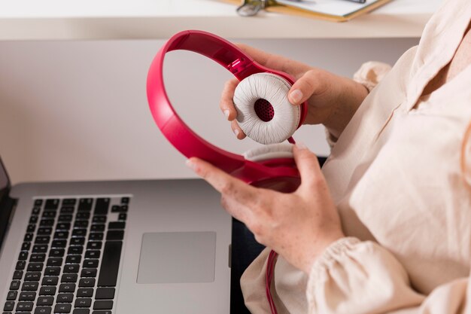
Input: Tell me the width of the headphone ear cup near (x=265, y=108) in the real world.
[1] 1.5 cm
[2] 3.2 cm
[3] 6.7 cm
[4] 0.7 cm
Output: [3] 6.7 cm
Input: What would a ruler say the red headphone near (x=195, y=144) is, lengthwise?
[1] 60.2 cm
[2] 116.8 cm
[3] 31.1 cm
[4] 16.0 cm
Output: [4] 16.0 cm
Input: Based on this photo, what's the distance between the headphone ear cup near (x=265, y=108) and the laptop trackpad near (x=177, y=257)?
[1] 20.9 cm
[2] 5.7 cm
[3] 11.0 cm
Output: [1] 20.9 cm
